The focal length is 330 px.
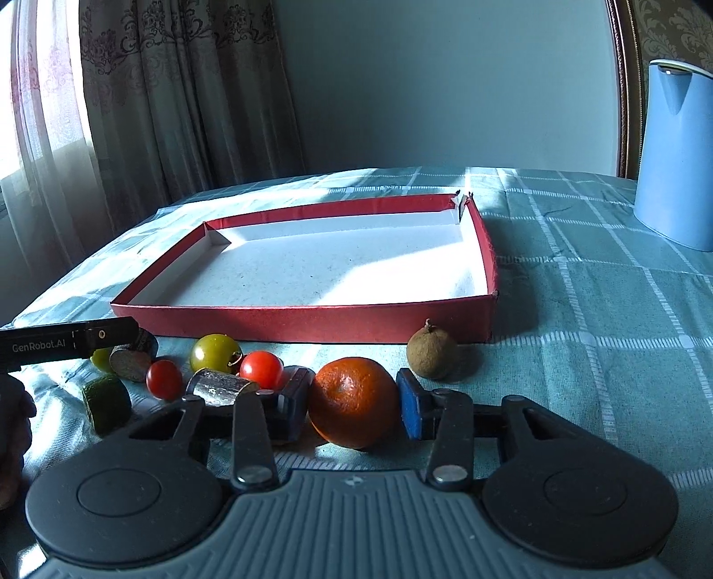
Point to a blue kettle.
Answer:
(673, 152)

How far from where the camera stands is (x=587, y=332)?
0.594 ft

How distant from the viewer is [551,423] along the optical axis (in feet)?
0.23

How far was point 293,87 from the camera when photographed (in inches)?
46.80

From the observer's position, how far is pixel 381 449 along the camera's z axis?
0.14m

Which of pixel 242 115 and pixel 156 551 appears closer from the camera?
pixel 156 551

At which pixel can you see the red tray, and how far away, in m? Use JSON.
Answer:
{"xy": [312, 321], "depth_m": 0.211}

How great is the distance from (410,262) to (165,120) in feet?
3.13

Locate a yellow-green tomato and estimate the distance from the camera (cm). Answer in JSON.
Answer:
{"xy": [214, 352], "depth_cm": 18.8}

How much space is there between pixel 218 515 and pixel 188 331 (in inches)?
8.86

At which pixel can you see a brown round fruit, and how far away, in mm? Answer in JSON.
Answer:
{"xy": [430, 352], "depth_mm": 172}

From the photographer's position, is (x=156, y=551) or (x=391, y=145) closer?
(x=156, y=551)

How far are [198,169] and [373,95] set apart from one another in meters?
0.67

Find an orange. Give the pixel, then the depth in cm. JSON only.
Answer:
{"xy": [354, 401], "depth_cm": 11.9}

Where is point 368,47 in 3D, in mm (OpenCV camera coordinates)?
(55, -893, 949)

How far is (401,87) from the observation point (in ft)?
3.23

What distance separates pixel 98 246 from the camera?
781 millimetres

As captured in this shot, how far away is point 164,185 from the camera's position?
90.9 centimetres

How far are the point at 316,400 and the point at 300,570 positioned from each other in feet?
0.29

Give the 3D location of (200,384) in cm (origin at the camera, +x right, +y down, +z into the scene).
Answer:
(-7.7, 4.4, 15.4)

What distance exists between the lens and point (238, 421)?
7.6 cm

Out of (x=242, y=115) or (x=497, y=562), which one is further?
(x=242, y=115)

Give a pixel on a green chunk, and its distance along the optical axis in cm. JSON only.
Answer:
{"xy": [107, 403], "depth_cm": 15.8}
